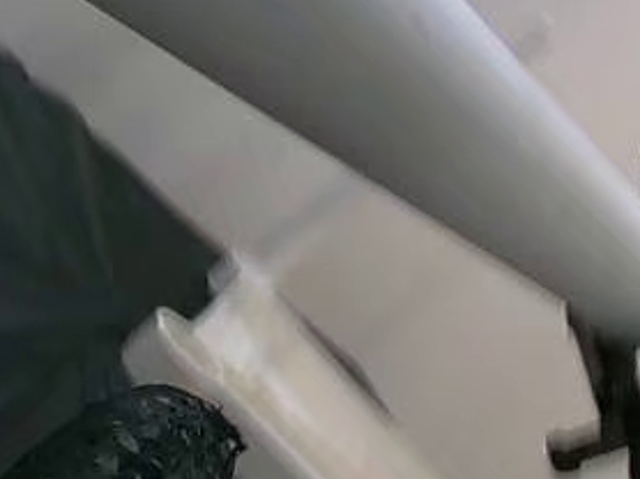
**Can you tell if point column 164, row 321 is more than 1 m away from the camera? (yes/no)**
no

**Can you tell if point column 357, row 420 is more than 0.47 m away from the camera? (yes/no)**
yes

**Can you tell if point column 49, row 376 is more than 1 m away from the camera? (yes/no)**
no

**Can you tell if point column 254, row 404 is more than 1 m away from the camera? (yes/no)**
no

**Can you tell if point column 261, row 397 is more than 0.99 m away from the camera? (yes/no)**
no

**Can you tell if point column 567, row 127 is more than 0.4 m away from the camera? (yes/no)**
no

